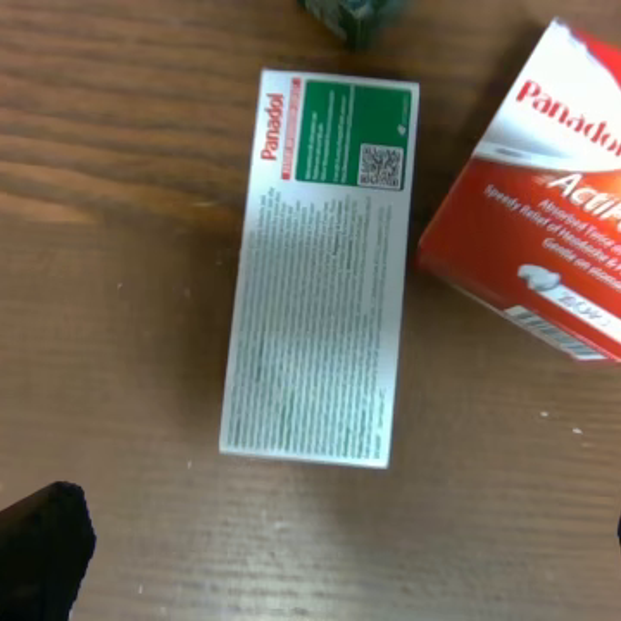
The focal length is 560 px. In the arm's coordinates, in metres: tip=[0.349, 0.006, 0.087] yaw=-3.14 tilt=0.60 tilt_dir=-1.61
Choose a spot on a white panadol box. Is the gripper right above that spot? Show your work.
White panadol box: at (309, 390)
Where the gripper would land: (331, 461)
Offset right in the picture ≈ -0.007 m
Offset up in the picture ≈ 0.021 m
Picture right, in the arm's axes = (cos(yaw), sin(yaw)) = (cos(-3.14), sin(-3.14)) = (-1.000, -0.002)
Picture up, in the arm's axes = (-sin(yaw), cos(yaw)) = (0.002, -1.000)
Move = offset right · picture right + offset up · picture up = -0.007 · (-1.000, -0.002) + 0.021 · (0.002, -1.000) = (0.007, -0.021) m
Target = tip + move = (0.349, 0.006) + (0.007, -0.021) = (0.356, -0.015) m
Length of the move = √(0.007² + (-0.021)²) = 0.022 m
Lined up (within 0.02 m)? 0.022 ≥ 0.02, so no
